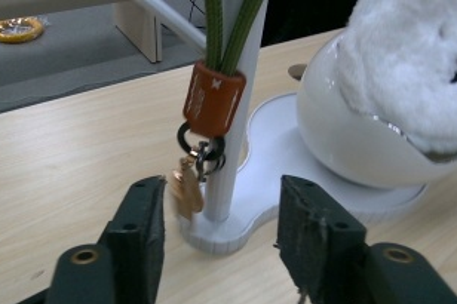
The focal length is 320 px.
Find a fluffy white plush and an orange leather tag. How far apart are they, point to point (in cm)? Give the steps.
Fluffy white plush: pixel (425, 55), depth ≈ 20.3 cm
Orange leather tag: pixel (215, 89), depth ≈ 14.2 cm
Offset across the image ≈ 14.2 cm
Depth offset = 20.3 - 14.2 = 6.1 cm
Total distance = sqrt(offset across the image^2 + depth offset^2) = sqrt(14.2^2 + 6.1^2) = 15.5 cm
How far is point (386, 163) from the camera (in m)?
0.218
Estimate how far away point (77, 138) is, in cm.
31.2
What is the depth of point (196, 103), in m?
0.147
